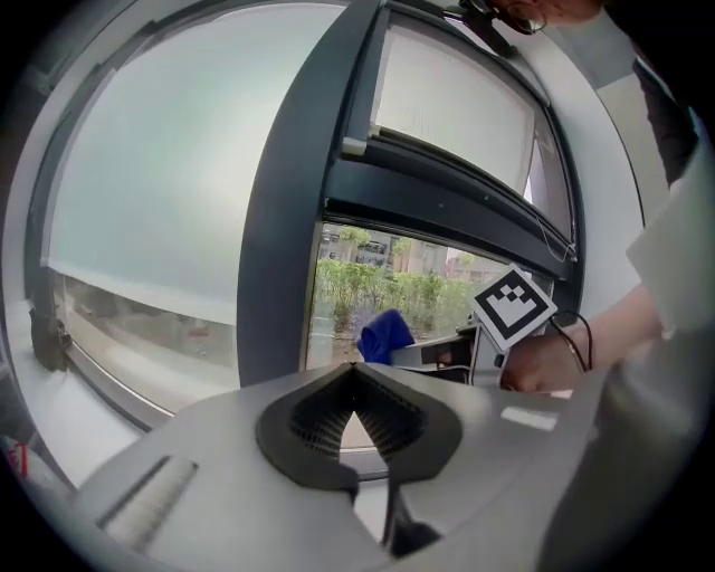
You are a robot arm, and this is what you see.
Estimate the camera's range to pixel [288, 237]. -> Pixel [288, 237] sits about 16.3 centimetres away.
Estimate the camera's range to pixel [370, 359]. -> Pixel [370, 359] sits about 21.8 centimetres away.
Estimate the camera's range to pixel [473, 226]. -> Pixel [473, 226] sits about 25.3 centimetres away.
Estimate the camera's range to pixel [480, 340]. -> Pixel [480, 340] sits about 12.5 centimetres away.
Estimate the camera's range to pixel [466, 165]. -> Pixel [466, 165] sits about 22.1 centimetres away.
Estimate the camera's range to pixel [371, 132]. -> Pixel [371, 132] sits about 19.1 centimetres away.
